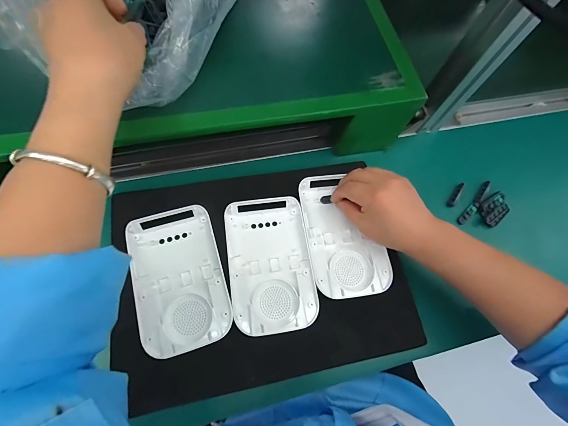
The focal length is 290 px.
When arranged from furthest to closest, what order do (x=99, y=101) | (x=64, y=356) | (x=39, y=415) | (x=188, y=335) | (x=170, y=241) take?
(x=170, y=241), (x=188, y=335), (x=99, y=101), (x=64, y=356), (x=39, y=415)

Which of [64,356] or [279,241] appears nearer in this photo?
[64,356]

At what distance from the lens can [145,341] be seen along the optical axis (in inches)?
11.53

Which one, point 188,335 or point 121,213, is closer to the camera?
point 188,335

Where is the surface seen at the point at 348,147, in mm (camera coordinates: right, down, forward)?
(92, -94, 413)

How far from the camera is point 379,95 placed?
0.337 metres

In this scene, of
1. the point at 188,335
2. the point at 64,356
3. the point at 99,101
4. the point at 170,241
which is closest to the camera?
the point at 64,356

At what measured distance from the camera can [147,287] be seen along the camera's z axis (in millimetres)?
318

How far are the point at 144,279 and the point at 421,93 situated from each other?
38.9 centimetres

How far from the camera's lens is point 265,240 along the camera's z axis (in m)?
0.363

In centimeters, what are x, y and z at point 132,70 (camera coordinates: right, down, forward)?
(-12.1, -11.4, 22.8)

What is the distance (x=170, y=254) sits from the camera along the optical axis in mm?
340

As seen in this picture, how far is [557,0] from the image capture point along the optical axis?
27.3 cm

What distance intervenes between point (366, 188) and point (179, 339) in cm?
25.9

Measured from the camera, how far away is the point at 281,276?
342 millimetres

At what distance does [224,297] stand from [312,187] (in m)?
0.178

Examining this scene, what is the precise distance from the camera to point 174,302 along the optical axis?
1.045 feet

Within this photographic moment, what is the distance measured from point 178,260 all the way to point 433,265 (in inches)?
11.35

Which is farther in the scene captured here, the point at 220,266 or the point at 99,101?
the point at 220,266

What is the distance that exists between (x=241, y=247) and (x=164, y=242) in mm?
92

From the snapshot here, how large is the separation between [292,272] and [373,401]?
202 millimetres

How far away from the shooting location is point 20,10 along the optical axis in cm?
24.0

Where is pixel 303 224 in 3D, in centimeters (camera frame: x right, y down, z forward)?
(2.4, 1.5, 35.9)
